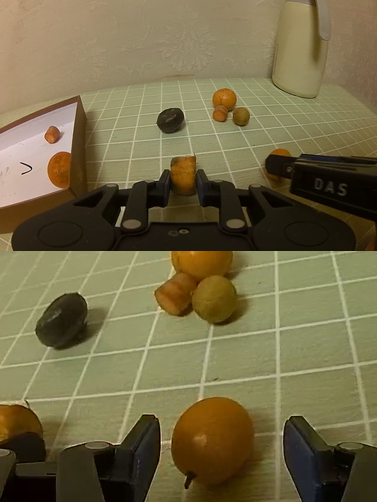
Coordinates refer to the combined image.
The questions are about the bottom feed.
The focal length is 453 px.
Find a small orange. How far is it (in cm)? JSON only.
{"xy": [212, 439], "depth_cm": 16.1}
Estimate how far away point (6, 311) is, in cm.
34.4
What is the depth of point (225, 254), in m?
0.278
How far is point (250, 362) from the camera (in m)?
0.224
